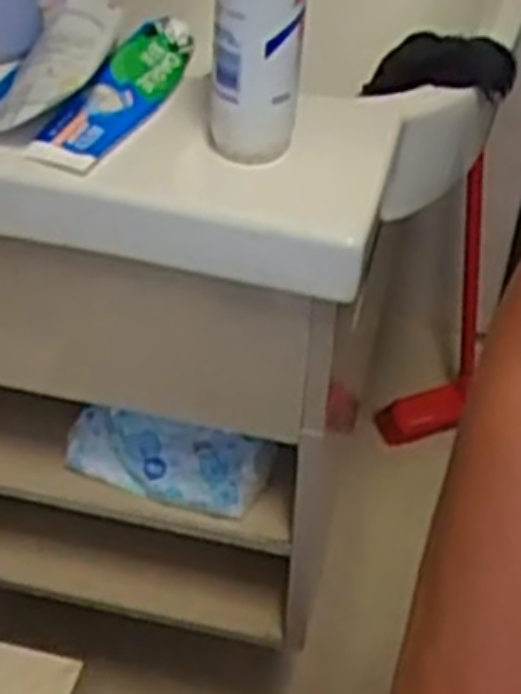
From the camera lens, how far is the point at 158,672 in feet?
4.23

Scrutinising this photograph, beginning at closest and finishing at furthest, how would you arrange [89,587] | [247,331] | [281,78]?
[281,78]
[247,331]
[89,587]

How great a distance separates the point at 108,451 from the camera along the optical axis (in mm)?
1006

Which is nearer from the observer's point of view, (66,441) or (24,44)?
(24,44)

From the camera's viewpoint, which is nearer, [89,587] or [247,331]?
[247,331]

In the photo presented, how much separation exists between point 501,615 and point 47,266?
539mm

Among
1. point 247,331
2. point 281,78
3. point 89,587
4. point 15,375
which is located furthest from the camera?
point 89,587

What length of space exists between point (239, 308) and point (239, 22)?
0.681 ft

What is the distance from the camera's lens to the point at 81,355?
0.91 metres

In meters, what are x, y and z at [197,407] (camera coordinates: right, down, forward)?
(-0.052, 0.050, 0.908)

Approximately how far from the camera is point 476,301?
1.72 m

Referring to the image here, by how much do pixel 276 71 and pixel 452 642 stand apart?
451 mm

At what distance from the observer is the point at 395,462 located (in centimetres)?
156.7

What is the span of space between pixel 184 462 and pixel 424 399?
2.554ft

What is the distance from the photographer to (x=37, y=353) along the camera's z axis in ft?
3.01

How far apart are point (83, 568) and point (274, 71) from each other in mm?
581

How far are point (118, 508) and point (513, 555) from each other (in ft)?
2.19

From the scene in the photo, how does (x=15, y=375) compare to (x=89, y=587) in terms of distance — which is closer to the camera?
(x=15, y=375)

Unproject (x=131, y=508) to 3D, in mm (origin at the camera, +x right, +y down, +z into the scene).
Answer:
(-119, 149, 1015)

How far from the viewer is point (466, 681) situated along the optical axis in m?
0.40

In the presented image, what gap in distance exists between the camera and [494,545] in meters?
0.40

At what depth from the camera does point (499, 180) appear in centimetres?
161.8

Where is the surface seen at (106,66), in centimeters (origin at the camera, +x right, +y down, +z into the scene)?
(-11.3, -20.7, 80.3)
